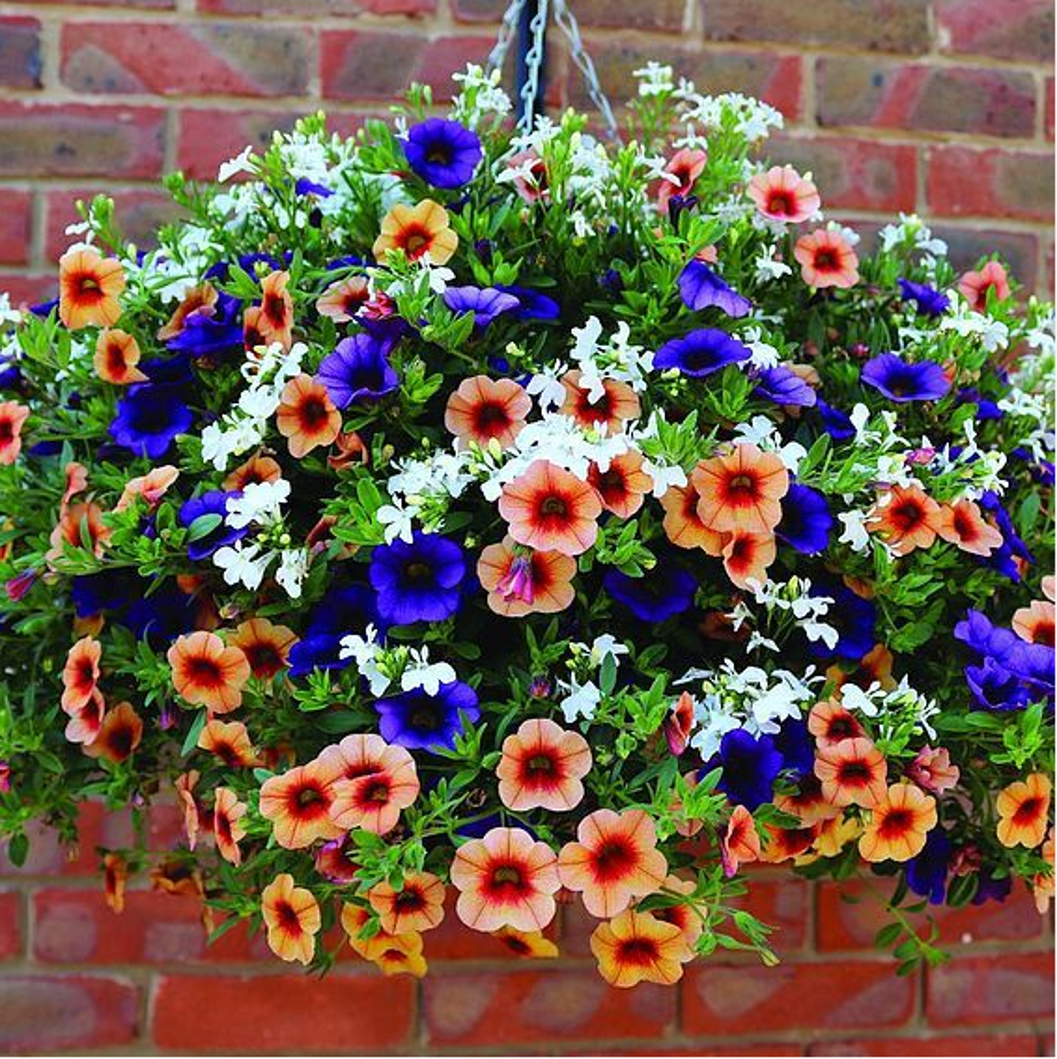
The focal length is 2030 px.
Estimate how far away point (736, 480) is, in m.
1.19
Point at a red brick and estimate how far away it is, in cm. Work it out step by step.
Location: (282, 1013)
Opposite edges: (154, 1015), (413, 1013)
Size in the image = √((413 − 154)² + (1015 − 1013)²) = 259 px
Physical size ≈ 21.5 cm
Depth = focal length × physical size / size in the image = 2030 × 21.5 / 259 = 168.5 cm
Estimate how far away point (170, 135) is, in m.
1.72
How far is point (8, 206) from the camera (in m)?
1.70
